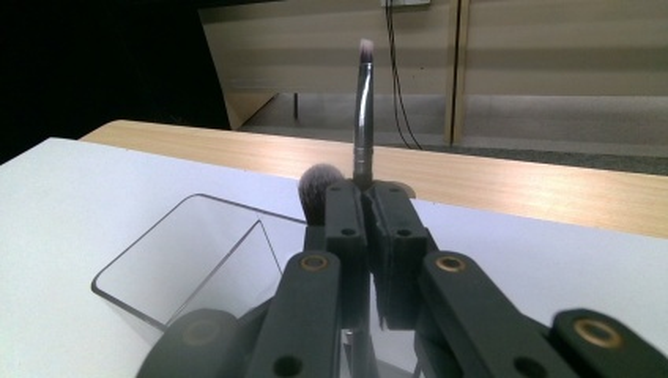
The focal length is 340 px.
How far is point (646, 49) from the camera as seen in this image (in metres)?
1.055

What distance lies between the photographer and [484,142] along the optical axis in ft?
4.889

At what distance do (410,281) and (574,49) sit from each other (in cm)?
138.7

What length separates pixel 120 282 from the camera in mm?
145

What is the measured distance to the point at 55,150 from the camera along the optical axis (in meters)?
0.485

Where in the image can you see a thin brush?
[363, 111]

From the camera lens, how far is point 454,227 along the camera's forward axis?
0.847 feet

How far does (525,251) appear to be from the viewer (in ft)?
0.763

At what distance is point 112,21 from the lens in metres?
0.971

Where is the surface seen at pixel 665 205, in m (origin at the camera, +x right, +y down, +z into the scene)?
(0.266, 0.014, 0.273)

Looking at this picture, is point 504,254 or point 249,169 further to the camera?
point 249,169

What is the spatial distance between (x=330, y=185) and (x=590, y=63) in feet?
4.588

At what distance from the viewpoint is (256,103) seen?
2027mm

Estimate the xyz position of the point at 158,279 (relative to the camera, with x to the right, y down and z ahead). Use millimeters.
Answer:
(-82, 43, 160)

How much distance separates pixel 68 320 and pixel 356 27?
1.303 m

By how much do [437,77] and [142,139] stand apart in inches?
44.40

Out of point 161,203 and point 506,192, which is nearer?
point 506,192

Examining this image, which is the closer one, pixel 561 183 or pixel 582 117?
pixel 561 183
